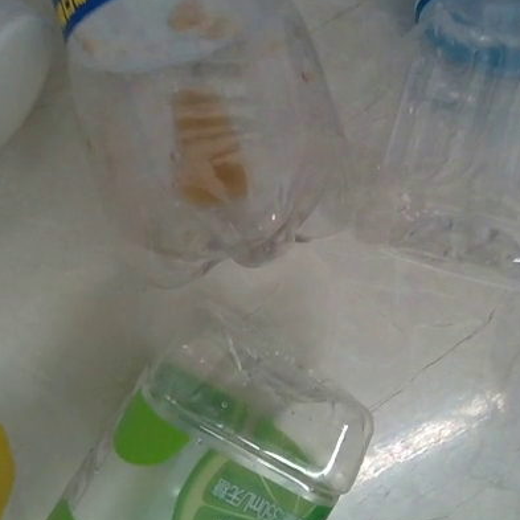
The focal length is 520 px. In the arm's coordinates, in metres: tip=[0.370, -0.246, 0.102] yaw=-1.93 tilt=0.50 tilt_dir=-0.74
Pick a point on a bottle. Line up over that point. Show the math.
Bottle: pixel (208, 115)
Spot straight below the gripper: (245, 405)
Offset right in the picture ≈ -0.008 m
Offset up in the picture ≈ 0.065 m
Picture right, in the arm's axes = (cos(yaw), sin(yaw)) = (cos(-1.93), sin(-1.93)) = (-0.352, -0.936)
Picture up, in the arm's axes = (-sin(yaw), cos(yaw)) = (0.936, -0.352)
Move = offset right × picture right + offset up × picture up = -0.008 × (-0.352, -0.936) + 0.065 × (0.936, -0.352) = (0.064, -0.015) m
Goal = tip + move = (0.370, -0.246) + (0.064, -0.015) = (0.434, -0.261) m
Distance to move = √(0.064² + (-0.015)²) = 0.066 m
Lined up to begin with (within 0.02 m)? 0.066 ≥ 0.02, so no
